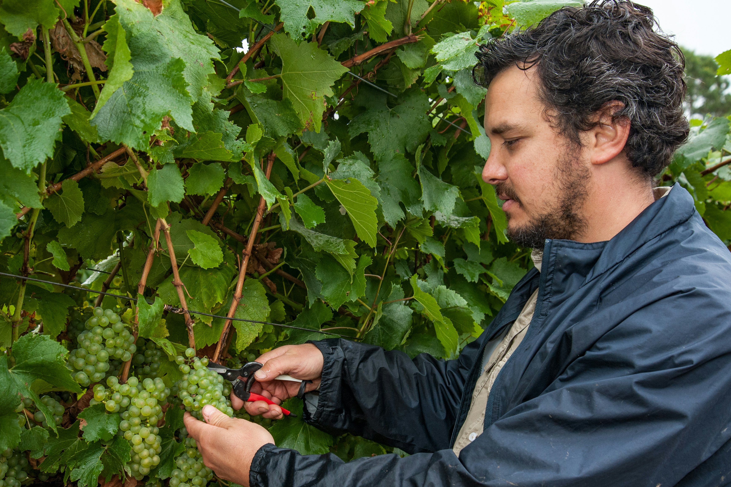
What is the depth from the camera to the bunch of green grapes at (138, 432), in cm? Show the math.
Edge pixels: (135, 377), (136, 478)
True span across the line of sight ~ 9.1 cm
Apparent span = sqrt((136 - 135)**2 + (478 - 377)**2) = 101 px
Focal length ~ 990 px
Distance from the camera = focal length * true span / apparent span = 990 * 9.1 / 101 = 89.2 cm
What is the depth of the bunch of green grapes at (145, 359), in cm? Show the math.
Edge pixels: (151, 340), (151, 378)
True span across the line of sight ~ 3.7 cm
Apparent span = 378 - 340 = 38 px
Distance from the camera = focal length * true span / apparent span = 990 * 3.7 / 38 = 96.4 cm
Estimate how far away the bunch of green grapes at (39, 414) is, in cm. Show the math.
Edge pixels: (15, 410), (65, 409)
True span across the line of sight ~ 4.5 cm
Apparent span = sqrt((65 - 15)**2 + (410 - 409)**2) = 50 px
Distance from the camera = focal length * true span / apparent span = 990 * 4.5 / 50 = 89.1 cm
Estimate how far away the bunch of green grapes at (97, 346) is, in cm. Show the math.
Edge pixels: (67, 367), (125, 325)
True span across the line of sight ~ 6.3 cm
Apparent span = sqrt((125 - 67)**2 + (367 - 325)**2) = 72 px
Distance from the camera = focal length * true span / apparent span = 990 * 6.3 / 72 = 86.6 cm
